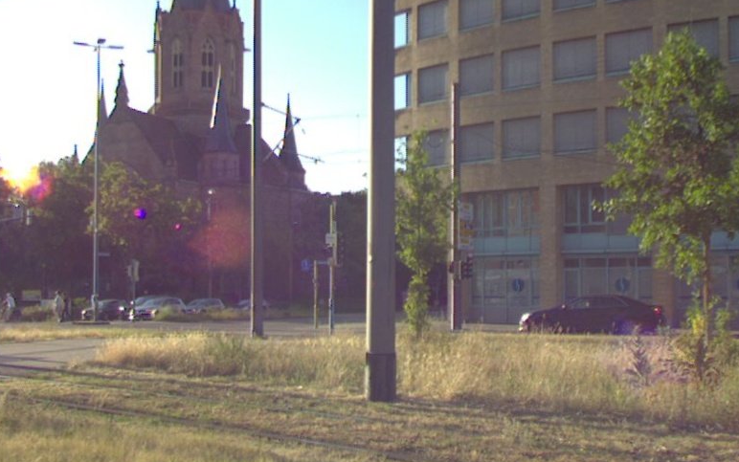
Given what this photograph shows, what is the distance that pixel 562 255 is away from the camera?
157 ft

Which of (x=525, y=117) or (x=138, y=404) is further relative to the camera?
(x=525, y=117)

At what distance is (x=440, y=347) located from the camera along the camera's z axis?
55.9 feet

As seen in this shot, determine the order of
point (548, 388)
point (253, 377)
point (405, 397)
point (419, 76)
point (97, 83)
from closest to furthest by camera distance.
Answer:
point (548, 388) < point (405, 397) < point (253, 377) < point (97, 83) < point (419, 76)

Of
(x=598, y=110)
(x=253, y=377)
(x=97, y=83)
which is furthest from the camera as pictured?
(x=97, y=83)

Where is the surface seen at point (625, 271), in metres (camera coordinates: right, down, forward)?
(12.17, 1.90, 46.39)

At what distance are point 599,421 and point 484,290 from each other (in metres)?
41.0

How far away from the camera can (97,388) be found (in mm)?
13593

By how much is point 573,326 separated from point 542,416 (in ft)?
72.9

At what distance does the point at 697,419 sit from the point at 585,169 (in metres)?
38.0

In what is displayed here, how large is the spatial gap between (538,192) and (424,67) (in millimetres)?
9821

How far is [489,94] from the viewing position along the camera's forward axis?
50.5 meters

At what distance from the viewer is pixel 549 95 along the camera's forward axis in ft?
158

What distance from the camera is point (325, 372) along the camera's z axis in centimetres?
1485

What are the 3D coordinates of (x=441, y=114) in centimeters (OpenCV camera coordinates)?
(385, -615, 5225)

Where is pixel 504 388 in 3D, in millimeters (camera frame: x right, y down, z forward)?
(1716, 1968, 12249)

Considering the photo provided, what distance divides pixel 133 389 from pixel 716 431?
307 inches

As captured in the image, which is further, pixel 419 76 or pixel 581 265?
pixel 419 76

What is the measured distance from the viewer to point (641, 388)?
504 inches

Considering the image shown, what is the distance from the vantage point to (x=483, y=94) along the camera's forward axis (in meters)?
50.8

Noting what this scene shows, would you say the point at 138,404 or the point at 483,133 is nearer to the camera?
the point at 138,404

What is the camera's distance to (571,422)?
10.0 metres

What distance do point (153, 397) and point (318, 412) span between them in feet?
8.52
